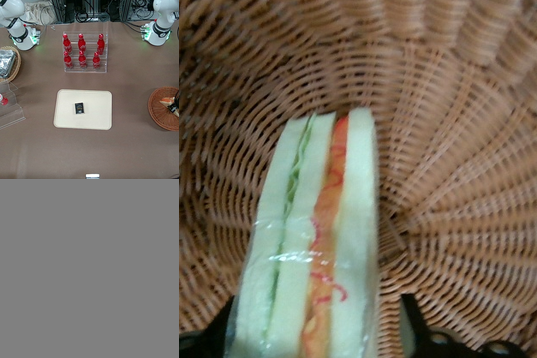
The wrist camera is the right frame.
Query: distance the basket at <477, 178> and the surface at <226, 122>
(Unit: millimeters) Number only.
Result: 148
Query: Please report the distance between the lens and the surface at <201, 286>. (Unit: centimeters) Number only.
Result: 21.6
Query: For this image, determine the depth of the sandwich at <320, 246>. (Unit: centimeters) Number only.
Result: 13.0
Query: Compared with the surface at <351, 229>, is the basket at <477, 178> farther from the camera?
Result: Yes
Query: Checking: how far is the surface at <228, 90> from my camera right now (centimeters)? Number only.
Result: 18.5
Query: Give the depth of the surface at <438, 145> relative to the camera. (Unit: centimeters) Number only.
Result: 18.1
